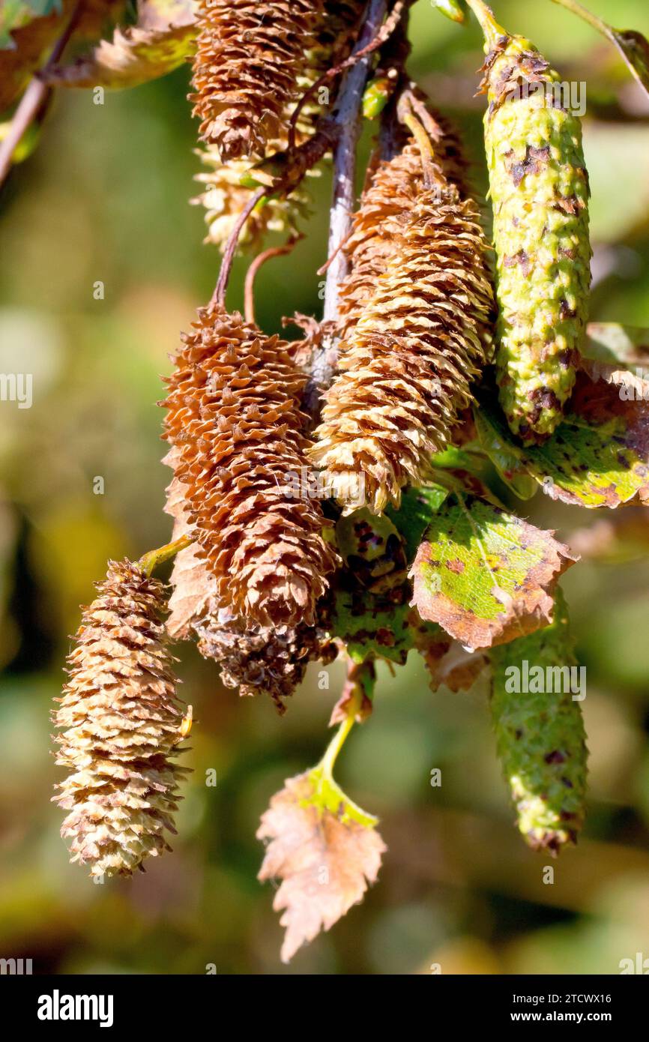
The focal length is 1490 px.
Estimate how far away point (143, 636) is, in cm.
10.6
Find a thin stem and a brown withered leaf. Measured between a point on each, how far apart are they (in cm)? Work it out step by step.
Thin stem: at (232, 249), depth ≈ 10.9 cm
Brown withered leaf: at (315, 854), depth ≈ 12.4 cm
Difference in the image plane ≈ 4.8 cm
Depth difference = 12.4 - 10.9 = 1.5 cm
Total distance = sqrt(difference in the image plane^2 + depth difference^2) = sqrt(4.8^2 + 1.5^2) = 5.0 cm
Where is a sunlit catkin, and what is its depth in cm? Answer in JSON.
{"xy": [120, 726], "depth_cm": 10.2}
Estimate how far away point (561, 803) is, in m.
0.12
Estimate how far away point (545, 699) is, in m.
0.12
